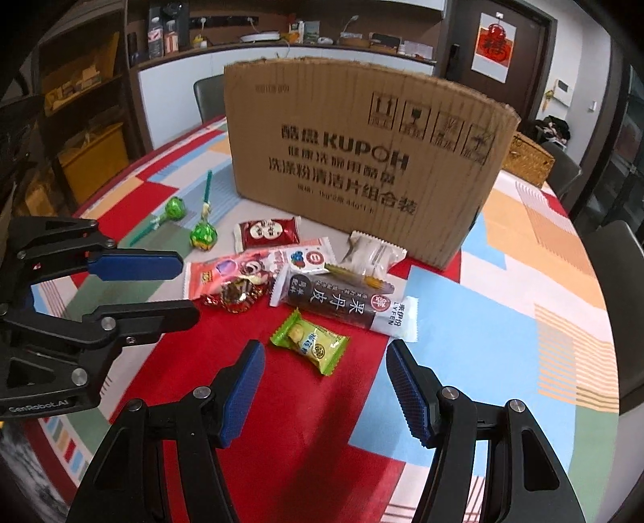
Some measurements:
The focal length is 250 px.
Prompt: What distance is the small green wrapped candy at x=309, y=341 from the camera at, in mm?
Response: 148

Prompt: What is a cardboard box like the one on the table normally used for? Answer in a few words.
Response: Packing and shipping goods

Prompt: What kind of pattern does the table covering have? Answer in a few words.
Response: Colourful patchwork with stripes

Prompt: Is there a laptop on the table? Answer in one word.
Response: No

